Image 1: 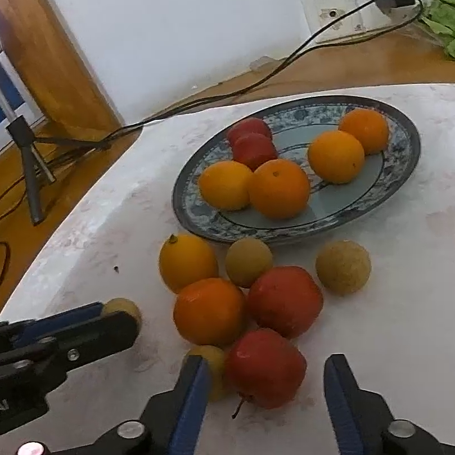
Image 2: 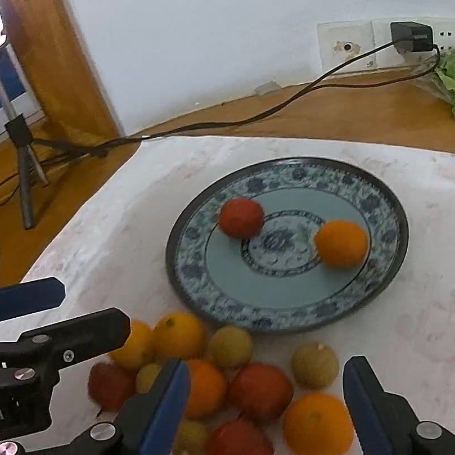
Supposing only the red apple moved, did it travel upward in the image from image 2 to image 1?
no
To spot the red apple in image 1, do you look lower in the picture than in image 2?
yes
